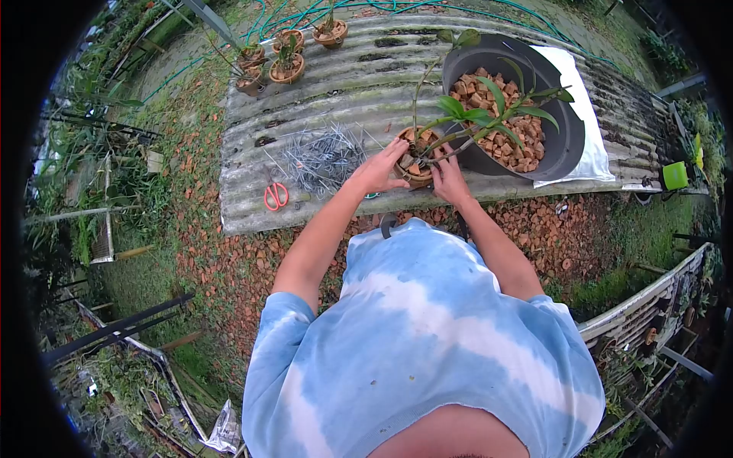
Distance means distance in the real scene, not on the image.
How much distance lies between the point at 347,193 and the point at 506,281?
365 millimetres

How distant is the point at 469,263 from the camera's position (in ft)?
1.21

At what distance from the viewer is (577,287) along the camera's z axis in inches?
49.13

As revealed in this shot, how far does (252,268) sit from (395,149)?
134.5 cm

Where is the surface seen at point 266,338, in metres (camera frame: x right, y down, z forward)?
(-0.143, 0.131, 0.250)

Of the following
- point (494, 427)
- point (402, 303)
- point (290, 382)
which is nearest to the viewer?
point (494, 427)

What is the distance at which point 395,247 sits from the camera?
1.345 ft

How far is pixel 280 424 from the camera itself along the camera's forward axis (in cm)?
15.5

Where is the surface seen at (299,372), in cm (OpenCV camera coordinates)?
(-8.4, 14.3, 20.3)

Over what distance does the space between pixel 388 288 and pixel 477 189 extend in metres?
0.66

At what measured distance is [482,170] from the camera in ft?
2.52

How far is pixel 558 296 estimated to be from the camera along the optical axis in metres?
1.27

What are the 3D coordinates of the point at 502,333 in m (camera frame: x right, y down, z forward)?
(0.124, 0.101, 0.200)

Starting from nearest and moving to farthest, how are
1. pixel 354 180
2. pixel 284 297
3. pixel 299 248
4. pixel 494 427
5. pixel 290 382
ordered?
pixel 494 427 → pixel 290 382 → pixel 284 297 → pixel 299 248 → pixel 354 180

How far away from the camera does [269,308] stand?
29.7 centimetres

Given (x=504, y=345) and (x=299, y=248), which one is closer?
(x=504, y=345)

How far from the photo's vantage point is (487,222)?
47.2cm

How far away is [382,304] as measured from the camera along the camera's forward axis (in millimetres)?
260

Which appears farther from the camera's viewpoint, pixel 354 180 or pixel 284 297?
pixel 354 180

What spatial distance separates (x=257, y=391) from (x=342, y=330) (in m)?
0.12

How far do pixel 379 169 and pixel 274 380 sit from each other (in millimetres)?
452

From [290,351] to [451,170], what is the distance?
505 millimetres

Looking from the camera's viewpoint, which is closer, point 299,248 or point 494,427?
point 494,427
